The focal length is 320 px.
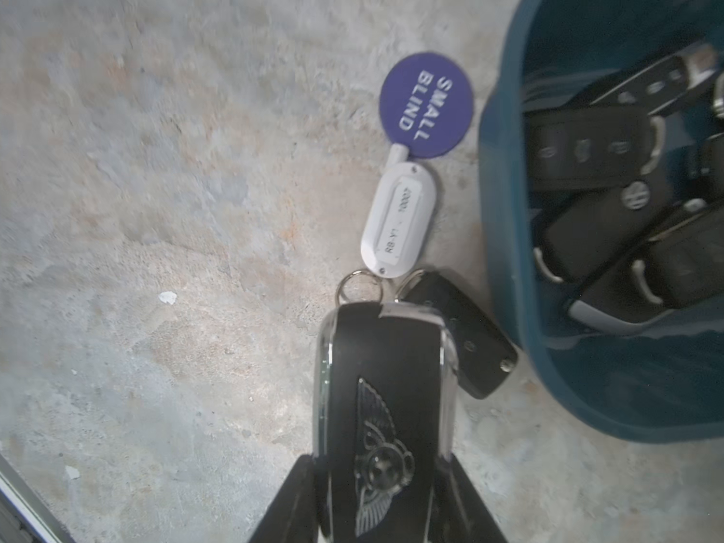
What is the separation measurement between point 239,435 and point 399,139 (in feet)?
0.584

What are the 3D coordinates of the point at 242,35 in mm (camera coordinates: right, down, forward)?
(-62, -116, 177)

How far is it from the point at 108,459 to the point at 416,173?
0.229m

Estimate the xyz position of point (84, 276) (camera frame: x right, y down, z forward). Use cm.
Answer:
(-15.3, 0.2, 18.6)

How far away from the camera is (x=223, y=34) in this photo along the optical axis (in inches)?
6.98

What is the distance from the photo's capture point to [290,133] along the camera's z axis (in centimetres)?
17.8

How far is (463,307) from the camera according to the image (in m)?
0.161

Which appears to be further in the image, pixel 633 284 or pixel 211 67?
pixel 211 67

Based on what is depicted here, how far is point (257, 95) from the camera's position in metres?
0.178

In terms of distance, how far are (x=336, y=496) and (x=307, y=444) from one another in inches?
4.56

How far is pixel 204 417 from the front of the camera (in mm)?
187

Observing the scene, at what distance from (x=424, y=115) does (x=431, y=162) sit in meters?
0.023

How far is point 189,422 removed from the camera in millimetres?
188

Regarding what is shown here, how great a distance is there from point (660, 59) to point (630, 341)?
0.422 ft

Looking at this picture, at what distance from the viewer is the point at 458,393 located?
0.591 ft

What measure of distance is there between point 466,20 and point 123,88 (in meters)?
0.186

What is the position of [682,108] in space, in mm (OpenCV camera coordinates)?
(154, -73, 151)

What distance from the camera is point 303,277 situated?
0.181 meters

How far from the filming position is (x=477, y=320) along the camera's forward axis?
16.0 cm

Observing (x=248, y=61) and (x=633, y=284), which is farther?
(x=248, y=61)
